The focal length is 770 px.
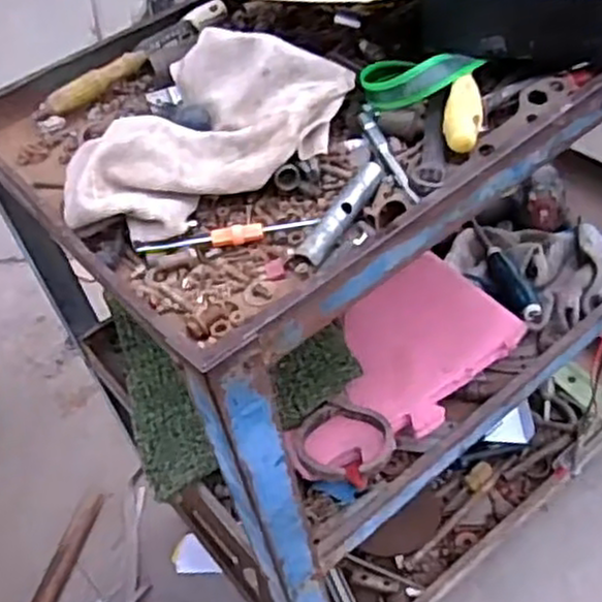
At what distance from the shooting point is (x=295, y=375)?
0.764 m

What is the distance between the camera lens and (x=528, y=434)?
1036 mm

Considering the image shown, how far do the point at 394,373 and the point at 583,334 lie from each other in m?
0.208

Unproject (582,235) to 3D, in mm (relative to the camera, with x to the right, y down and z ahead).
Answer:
(318, -73, 871)

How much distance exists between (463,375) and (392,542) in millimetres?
342

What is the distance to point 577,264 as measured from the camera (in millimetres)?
849

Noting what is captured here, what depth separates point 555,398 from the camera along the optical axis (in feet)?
3.542

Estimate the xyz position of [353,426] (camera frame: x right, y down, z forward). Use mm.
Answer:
(50, 120, 735)

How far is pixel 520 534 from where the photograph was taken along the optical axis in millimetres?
1092

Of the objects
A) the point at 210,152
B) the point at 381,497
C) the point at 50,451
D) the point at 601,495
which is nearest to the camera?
the point at 210,152

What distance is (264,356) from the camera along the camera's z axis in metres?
0.473

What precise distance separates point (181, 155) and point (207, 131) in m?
0.029

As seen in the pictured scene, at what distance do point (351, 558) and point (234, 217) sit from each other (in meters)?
0.571

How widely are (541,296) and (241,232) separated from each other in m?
0.410

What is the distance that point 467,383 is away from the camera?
0.770 m

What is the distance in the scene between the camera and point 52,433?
1.279 meters

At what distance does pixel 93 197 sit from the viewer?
21.14 inches

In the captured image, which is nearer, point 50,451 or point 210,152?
point 210,152

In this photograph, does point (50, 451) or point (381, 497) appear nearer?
point (381, 497)

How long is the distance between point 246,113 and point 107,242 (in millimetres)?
142

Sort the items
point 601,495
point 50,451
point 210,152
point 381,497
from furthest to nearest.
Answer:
point 50,451
point 601,495
point 381,497
point 210,152

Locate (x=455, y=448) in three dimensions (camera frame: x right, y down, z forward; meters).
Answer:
(0.149, 0.143, 0.742)
